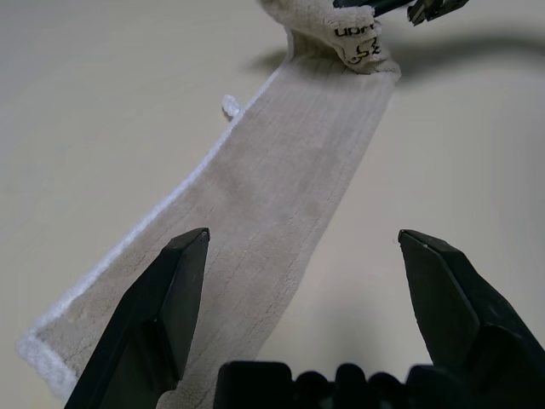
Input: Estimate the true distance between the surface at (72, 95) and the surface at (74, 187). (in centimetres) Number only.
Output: 16.6
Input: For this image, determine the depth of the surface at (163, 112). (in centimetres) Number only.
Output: 34.0
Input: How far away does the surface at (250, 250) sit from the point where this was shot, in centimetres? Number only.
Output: 22.0
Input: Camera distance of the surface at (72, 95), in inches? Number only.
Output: 15.2
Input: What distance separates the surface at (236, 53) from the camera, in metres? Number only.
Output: 0.403
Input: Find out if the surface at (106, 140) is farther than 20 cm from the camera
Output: yes
